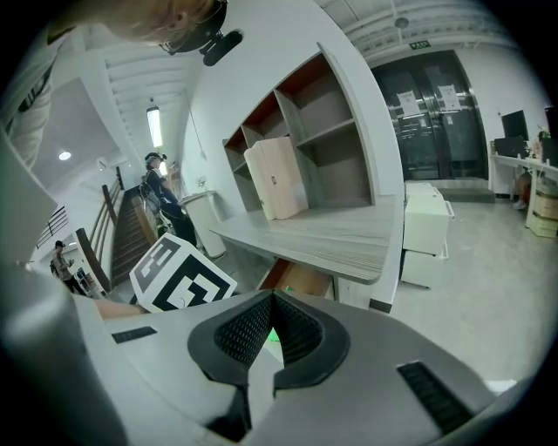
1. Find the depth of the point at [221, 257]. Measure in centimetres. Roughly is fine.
about 139 cm
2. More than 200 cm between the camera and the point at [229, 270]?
no
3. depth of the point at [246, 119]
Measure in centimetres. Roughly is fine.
about 58 cm
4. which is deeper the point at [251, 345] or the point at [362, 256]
the point at [362, 256]
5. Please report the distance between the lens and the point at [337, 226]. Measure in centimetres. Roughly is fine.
about 32 cm
